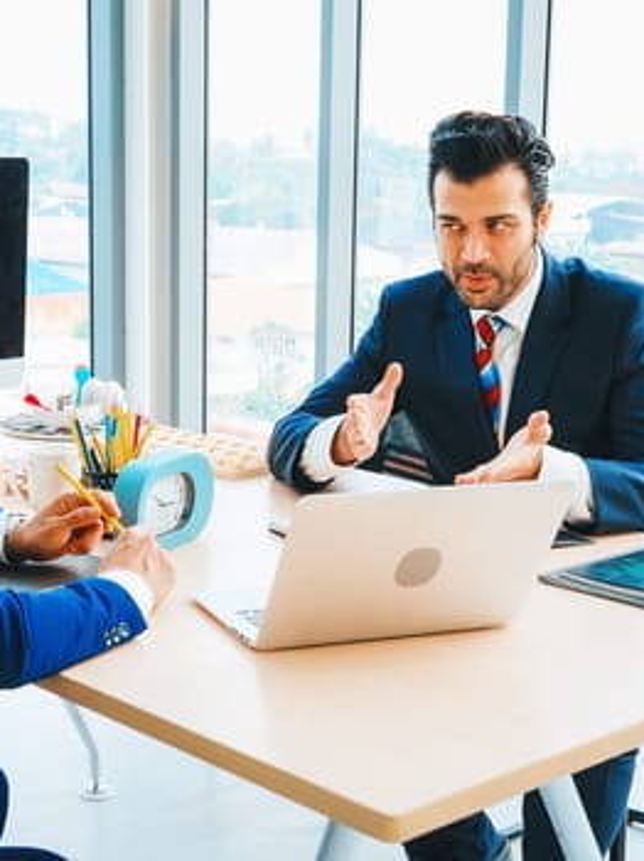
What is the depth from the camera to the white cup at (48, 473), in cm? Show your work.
Edge pixels: (38, 444), (38, 510)
True span across the view ≈ 9.2 cm
Span in the image = 510 - 444 = 66 px
Focal length ≈ 1510 px
Distance = focal length × true span / span in the image = 1510 × 9.2 / 66 = 210.5 cm
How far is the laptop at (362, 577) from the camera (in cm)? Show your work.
Edge pixels: (198, 596), (543, 563)
True span across the view ≈ 34.9 cm
Span in the image = √((543 - 198)² + (596 - 563)²) = 347 px
Distance = focal length × true span / span in the image = 1510 × 34.9 / 347 = 151.9 cm
